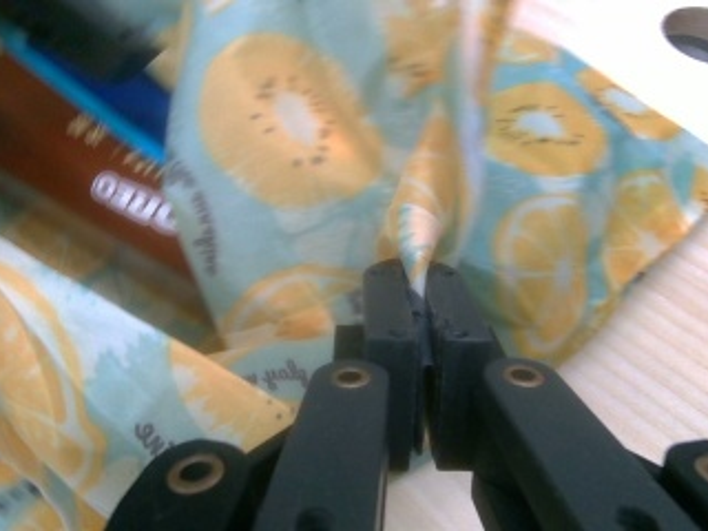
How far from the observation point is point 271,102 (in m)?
0.123

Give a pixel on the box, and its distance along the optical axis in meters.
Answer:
(36,142), 0.179 meters

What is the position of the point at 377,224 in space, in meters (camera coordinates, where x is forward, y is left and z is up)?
(0.119, -0.006, 0.010)

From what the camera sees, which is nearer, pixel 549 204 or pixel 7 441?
pixel 7 441

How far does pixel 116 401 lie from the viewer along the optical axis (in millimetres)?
96

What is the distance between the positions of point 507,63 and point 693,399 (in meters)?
0.144

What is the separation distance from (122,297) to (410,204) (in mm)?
118

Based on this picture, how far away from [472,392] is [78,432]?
0.252ft

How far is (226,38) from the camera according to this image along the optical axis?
119 millimetres

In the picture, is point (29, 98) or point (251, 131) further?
point (29, 98)

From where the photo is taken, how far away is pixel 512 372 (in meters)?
0.069

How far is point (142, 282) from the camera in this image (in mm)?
171

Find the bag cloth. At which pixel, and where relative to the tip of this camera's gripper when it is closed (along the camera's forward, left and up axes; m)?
(282, 109), offset (0.011, 0.029, 0.046)

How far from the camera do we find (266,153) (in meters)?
0.119

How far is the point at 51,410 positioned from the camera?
0.096 metres

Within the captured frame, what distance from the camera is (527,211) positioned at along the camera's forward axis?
16.2cm

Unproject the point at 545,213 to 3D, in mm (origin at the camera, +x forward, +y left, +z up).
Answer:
(161, -65, 18)

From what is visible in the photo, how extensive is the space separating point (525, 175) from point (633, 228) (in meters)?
0.045
